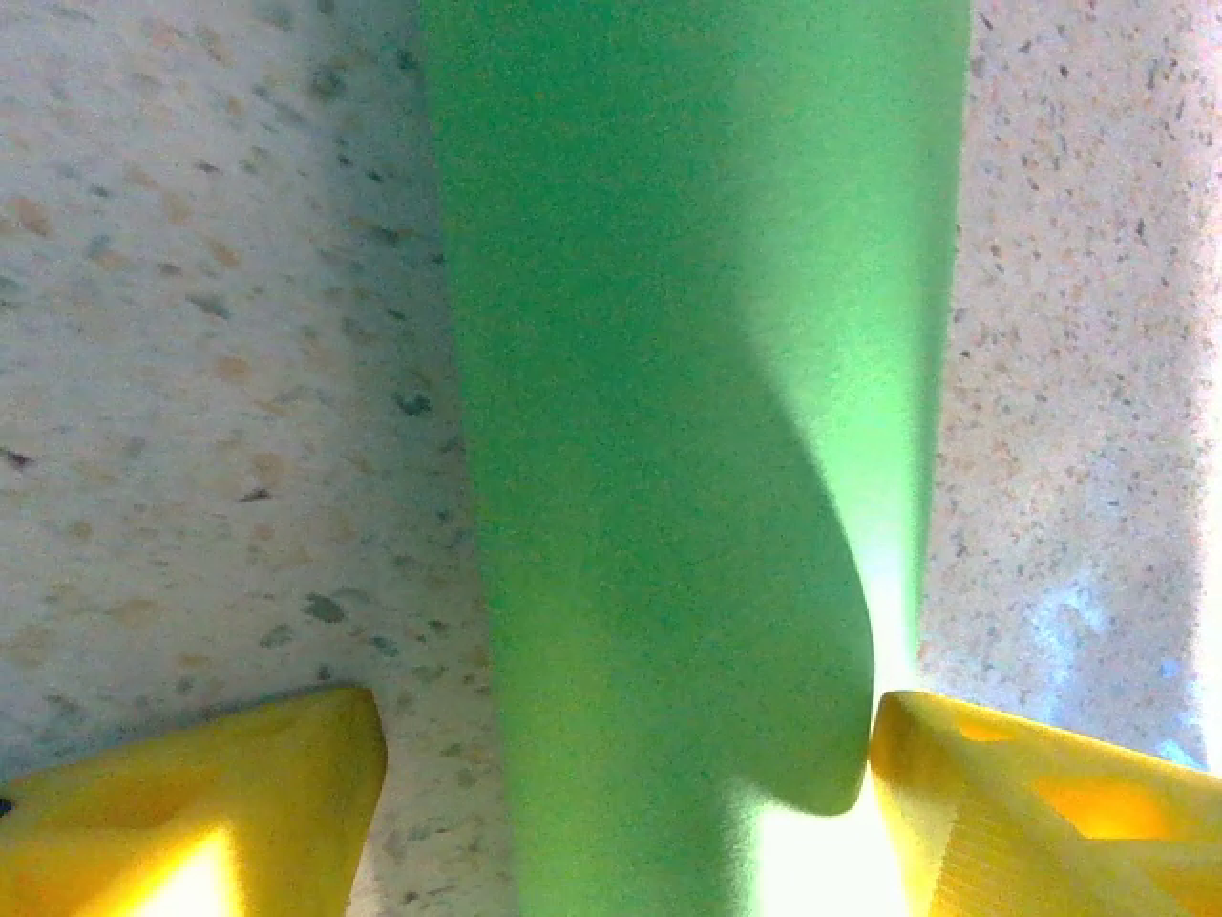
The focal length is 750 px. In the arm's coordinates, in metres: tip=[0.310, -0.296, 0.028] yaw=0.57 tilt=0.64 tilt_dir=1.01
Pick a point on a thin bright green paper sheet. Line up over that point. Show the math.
Thin bright green paper sheet: pixel (697, 195)
Spot straight below the gripper: (620, 730)
Offset right in the image ≈ 0.001 m
Offset up in the image ≈ 0.063 m
Image right, in the arm's axes = (cos(yaw), sin(yaw)) = (cos(0.57), sin(0.57)) = (0.842, 0.540)
Image up, in the arm's axes = (-sin(yaw), cos(yaw)) = (-0.540, 0.842)
Move = offset right × image right + offset up × image up = 0.001 × (0.842, 0.540) + 0.063 × (-0.540, 0.842) = (-0.033, 0.054) m
Target = tip + move = (0.310, -0.296) + (-0.033, 0.054) = (0.277, -0.242) m
Distance to move = √((-0.033)² + 0.054²) = 0.063 m
Lined up already (within 0.02 m)? 0.063 ≥ 0.02, so no
